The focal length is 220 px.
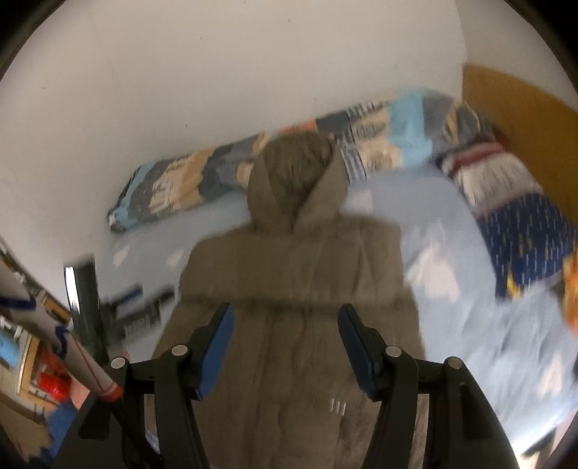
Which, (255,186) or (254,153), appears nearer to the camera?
(255,186)

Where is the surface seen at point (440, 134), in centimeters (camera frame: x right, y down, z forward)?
(48.9, -36.0, 50.4)

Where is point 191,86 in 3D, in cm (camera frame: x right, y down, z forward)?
(-50.5, -87.4, 87.6)

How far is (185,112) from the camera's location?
996 mm

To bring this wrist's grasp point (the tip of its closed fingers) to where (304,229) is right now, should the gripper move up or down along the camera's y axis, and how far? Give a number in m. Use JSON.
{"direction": "up", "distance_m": 0.083}

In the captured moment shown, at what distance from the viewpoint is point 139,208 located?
0.851 metres

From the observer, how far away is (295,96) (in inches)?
35.83

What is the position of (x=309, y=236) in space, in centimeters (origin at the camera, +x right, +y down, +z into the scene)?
(5.3, -2.6, 48.5)

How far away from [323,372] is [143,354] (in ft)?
1.434

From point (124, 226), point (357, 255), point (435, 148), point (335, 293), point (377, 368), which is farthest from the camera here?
point (124, 226)

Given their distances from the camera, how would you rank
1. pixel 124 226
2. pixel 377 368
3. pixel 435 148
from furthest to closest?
1. pixel 124 226
2. pixel 435 148
3. pixel 377 368

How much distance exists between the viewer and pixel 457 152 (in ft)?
1.765

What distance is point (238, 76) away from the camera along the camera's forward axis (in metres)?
0.840

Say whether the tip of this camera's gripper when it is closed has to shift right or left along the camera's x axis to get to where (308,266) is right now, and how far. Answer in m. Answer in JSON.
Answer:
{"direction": "right", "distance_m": 0.042}

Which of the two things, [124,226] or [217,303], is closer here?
[217,303]

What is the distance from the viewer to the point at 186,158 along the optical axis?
0.944 m

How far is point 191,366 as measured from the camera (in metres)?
0.073

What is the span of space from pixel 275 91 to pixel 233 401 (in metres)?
1.196

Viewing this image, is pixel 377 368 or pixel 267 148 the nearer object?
pixel 377 368

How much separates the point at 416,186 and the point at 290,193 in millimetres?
398

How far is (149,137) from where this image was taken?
110.3 cm

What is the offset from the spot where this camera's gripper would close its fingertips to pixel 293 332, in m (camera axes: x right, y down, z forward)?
(0.013, 0.109, 0.235)

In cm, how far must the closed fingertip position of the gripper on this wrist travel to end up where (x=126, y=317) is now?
20.8

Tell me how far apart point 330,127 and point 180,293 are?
725mm

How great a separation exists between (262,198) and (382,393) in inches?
22.63

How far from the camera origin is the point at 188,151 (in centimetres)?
118.4

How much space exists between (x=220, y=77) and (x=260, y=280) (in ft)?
3.497
